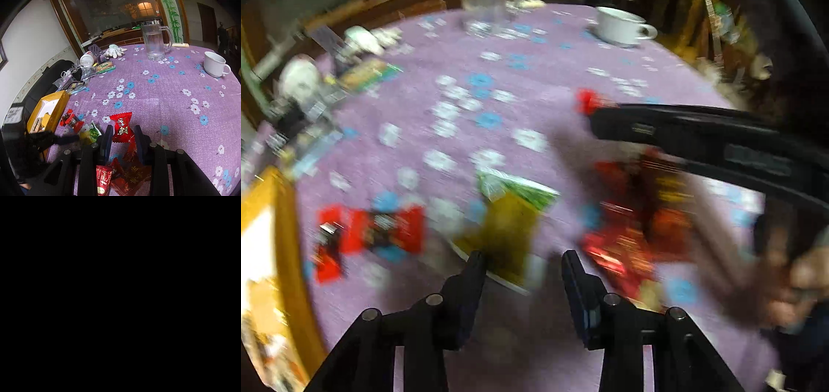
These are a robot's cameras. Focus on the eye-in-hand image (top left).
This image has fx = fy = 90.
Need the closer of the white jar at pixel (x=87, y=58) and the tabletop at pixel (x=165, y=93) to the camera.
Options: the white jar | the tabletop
the tabletop

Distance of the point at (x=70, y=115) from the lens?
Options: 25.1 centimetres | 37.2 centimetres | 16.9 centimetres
25.1 centimetres

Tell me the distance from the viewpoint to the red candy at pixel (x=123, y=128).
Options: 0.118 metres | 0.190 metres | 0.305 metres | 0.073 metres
0.118 metres

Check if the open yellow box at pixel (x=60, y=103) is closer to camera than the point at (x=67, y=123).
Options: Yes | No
No

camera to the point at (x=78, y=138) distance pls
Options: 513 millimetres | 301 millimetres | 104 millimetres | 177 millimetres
177 millimetres

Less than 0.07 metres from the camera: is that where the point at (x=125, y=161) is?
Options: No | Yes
No

